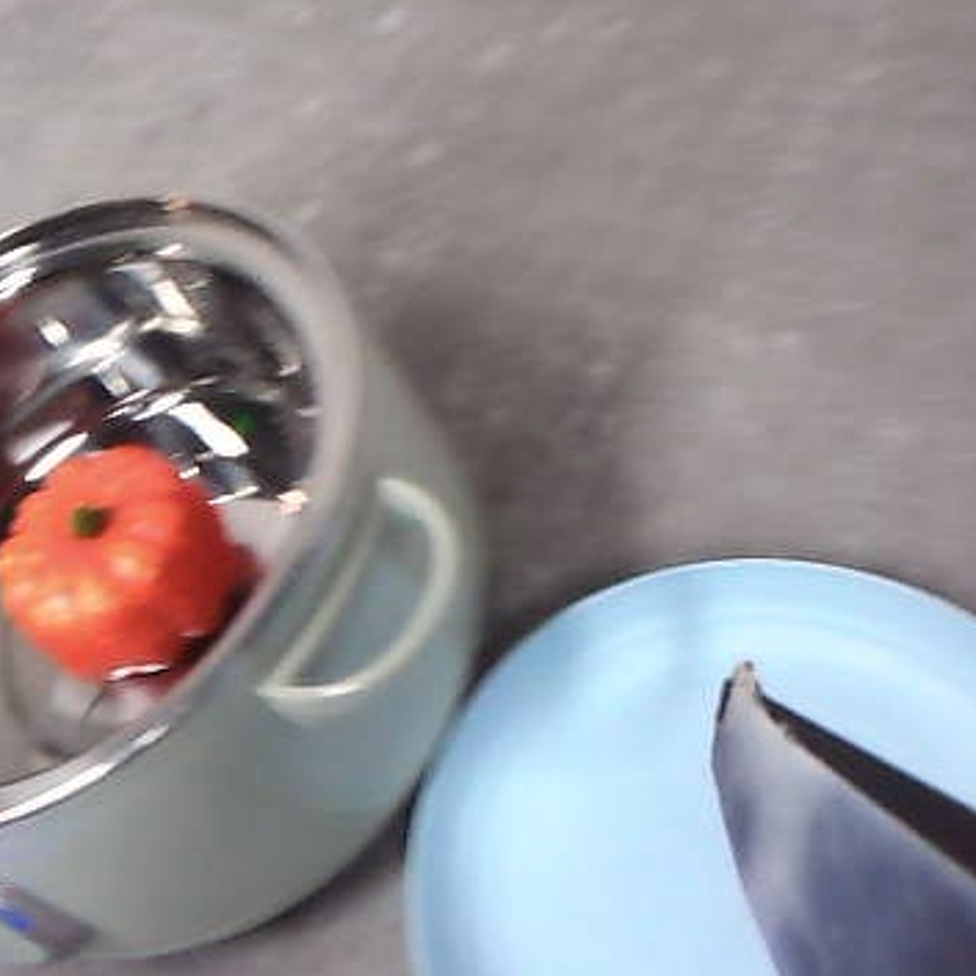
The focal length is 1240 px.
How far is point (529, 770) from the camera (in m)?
0.406
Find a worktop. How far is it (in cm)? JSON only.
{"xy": [745, 200], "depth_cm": 50.5}
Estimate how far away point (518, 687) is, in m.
0.409
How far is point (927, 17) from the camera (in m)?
0.518
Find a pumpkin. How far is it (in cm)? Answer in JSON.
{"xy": [114, 562], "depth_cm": 39.2}
